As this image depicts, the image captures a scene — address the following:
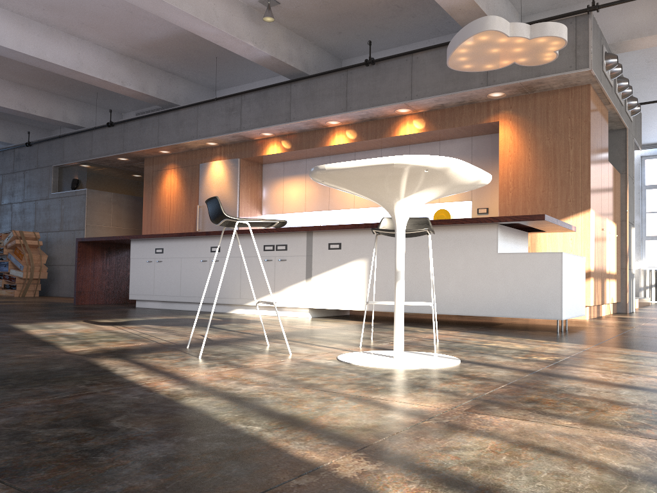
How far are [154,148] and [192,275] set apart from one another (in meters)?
4.13

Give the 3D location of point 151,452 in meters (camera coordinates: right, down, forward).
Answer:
(-0.45, 0.43, 1.28)

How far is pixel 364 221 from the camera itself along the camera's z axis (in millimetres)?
9104

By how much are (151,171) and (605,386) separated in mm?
10164

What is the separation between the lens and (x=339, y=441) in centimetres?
138

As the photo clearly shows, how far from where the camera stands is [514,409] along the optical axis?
5.83 feet

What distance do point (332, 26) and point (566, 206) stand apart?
4.07 meters

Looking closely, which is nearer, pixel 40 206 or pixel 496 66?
pixel 496 66

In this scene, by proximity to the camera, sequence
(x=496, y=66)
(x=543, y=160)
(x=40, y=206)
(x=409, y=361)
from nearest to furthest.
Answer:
1. (x=409, y=361)
2. (x=496, y=66)
3. (x=543, y=160)
4. (x=40, y=206)

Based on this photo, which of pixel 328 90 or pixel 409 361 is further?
pixel 328 90

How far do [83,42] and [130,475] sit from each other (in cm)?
906

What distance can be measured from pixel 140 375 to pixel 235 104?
7.41m

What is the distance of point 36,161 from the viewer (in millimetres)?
12242

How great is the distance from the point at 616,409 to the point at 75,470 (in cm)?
154

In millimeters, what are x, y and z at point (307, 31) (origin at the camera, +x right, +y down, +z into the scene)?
(-659, -3261, 8160)

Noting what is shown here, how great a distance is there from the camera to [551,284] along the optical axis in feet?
15.3

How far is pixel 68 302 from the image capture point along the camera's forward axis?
881cm

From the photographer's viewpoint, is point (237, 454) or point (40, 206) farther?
point (40, 206)

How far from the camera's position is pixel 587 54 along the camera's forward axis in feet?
20.1

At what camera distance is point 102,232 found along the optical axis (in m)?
11.5

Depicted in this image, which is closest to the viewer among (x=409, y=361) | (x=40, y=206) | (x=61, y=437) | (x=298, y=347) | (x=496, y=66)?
(x=61, y=437)

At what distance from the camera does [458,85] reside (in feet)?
22.7

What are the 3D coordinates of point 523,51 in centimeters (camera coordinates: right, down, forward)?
(166, -202, 551)
